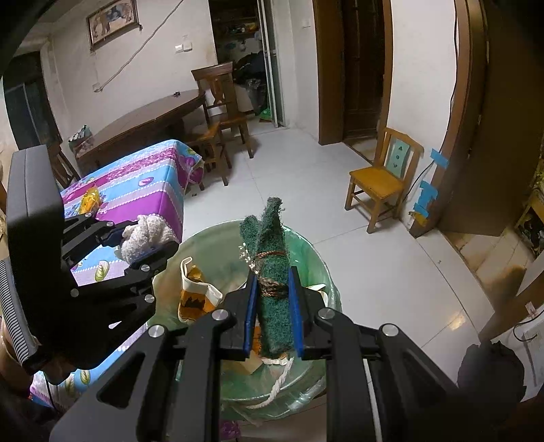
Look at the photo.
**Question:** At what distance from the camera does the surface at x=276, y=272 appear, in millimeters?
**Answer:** 113 mm or so.

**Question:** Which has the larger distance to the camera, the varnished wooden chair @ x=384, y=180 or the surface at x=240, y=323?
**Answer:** Looks like the varnished wooden chair @ x=384, y=180.

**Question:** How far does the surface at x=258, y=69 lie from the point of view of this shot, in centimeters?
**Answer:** The camera is 207 cm from the surface at x=258, y=69.

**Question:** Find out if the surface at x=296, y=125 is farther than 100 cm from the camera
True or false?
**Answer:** True.

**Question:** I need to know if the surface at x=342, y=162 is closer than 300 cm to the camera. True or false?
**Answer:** True.

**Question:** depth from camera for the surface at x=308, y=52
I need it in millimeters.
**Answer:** Approximately 1401 mm.

